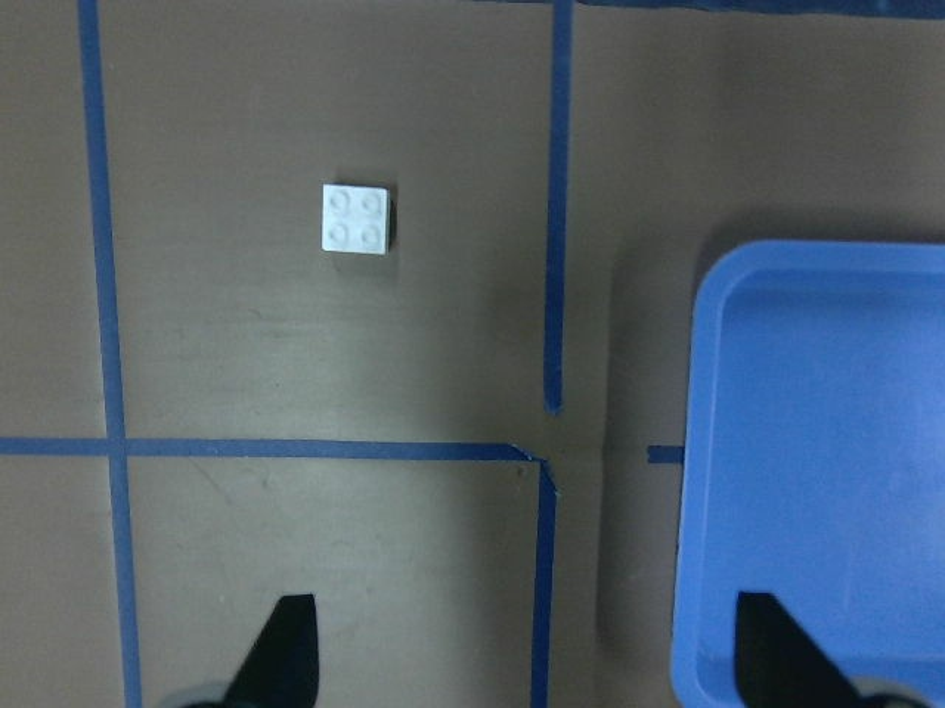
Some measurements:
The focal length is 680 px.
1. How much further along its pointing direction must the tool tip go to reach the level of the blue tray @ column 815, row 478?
0.232 meters
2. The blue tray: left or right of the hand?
right
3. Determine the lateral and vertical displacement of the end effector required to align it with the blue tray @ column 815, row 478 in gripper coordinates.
0.181 meters to the right, 0.039 meters down
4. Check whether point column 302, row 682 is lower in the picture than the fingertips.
yes
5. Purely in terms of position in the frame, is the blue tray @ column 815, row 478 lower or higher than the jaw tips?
higher
